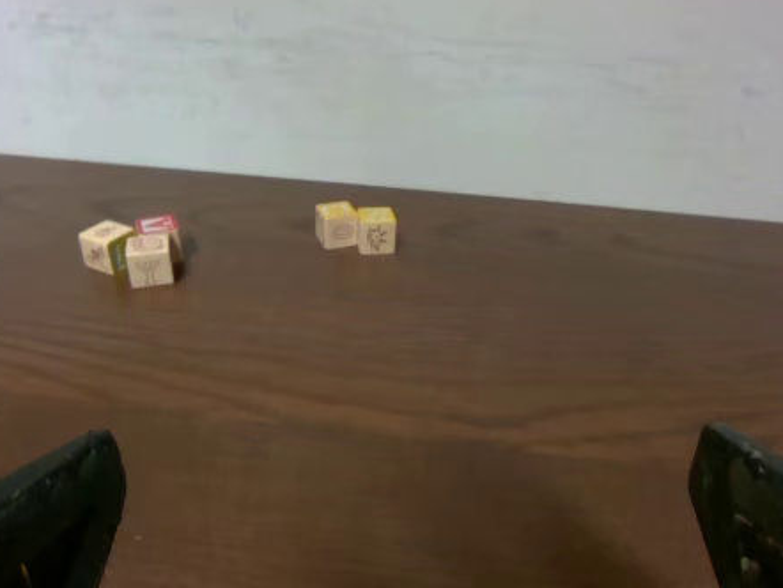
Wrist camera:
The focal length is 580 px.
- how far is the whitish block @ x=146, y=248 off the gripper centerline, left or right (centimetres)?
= left by 18.3
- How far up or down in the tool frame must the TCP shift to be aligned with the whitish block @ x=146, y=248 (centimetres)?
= down by 9.0
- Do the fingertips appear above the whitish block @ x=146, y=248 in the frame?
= no
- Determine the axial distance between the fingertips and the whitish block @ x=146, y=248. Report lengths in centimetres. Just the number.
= 31.0
